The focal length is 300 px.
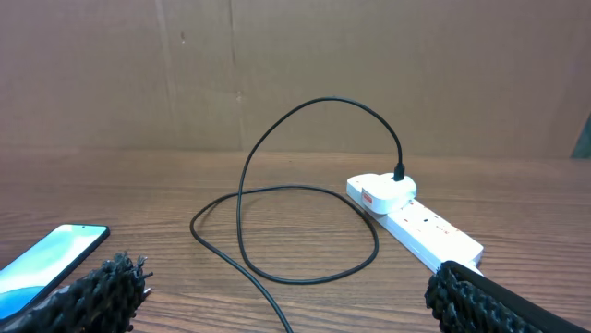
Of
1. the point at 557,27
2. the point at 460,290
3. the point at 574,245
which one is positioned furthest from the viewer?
the point at 557,27

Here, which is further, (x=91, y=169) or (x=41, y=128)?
(x=41, y=128)

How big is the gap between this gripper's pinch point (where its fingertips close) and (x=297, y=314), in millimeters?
222

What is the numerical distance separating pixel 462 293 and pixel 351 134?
54.6cm

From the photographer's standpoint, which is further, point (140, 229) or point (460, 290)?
point (140, 229)

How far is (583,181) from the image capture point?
503 millimetres

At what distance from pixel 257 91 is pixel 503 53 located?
1.482 feet

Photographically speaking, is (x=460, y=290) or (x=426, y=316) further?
(x=426, y=316)

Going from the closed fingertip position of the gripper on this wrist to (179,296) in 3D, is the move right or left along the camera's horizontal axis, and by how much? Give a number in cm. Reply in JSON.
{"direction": "left", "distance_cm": 11.7}

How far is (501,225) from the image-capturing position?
403 mm

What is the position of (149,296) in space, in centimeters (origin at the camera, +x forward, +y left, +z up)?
(30.9, 14.9, -13.6)

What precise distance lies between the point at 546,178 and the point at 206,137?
2.121 ft

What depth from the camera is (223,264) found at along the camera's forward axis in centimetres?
34.9

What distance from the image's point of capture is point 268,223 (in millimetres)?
419

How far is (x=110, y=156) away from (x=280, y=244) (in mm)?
468

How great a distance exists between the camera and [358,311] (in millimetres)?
289

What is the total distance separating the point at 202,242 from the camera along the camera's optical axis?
0.371 meters

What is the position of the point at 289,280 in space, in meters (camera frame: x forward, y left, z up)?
(0.323, 0.003, -0.124)

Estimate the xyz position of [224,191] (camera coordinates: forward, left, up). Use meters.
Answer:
(0.498, 0.112, -0.044)

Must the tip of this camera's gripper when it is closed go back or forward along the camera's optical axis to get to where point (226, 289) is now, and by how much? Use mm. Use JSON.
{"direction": "forward", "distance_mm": 222}

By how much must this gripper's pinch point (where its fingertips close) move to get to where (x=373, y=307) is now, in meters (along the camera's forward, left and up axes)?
(0.197, -0.079, -0.104)

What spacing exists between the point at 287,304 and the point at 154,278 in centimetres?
15.3

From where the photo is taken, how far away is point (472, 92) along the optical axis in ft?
1.822

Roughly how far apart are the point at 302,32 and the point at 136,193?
15.90 inches

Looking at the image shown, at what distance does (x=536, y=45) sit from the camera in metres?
0.513

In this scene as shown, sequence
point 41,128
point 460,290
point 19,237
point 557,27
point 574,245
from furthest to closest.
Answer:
1. point 41,128
2. point 557,27
3. point 19,237
4. point 574,245
5. point 460,290

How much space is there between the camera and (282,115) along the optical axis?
61.2cm
